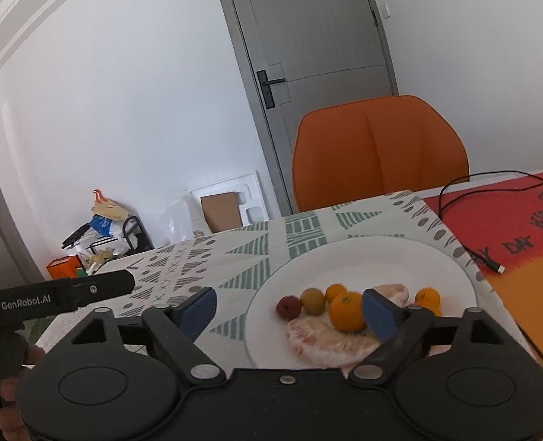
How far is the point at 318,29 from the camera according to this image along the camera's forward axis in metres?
1.295

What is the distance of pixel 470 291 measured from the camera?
0.588 ft

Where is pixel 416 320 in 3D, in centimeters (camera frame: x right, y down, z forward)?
(4.7, 3.2, 7.7)

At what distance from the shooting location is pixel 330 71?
1398mm

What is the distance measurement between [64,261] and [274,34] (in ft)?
7.687

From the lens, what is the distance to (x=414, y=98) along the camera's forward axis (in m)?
0.636

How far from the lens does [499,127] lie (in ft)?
2.083

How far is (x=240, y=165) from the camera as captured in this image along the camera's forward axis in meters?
1.663

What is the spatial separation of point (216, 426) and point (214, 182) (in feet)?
5.679

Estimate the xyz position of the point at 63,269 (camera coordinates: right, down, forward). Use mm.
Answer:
(-1834, 417, 1899)

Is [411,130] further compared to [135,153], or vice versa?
[135,153]

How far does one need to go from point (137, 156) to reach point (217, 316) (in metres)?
1.678

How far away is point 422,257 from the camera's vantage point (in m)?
0.245

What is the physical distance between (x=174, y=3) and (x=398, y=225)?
1.782 meters

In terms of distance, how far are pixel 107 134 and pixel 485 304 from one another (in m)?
2.038

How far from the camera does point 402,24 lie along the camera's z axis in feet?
3.325

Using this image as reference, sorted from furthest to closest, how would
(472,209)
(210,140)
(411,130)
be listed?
(210,140) → (411,130) → (472,209)

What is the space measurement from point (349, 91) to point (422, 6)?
706 millimetres

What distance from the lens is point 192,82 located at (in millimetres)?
1461

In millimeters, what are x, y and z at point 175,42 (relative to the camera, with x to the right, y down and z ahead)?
(-595, -1067, 1353)

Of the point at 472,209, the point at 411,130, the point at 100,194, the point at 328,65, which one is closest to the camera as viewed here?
the point at 472,209

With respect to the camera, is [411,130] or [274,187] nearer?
[411,130]
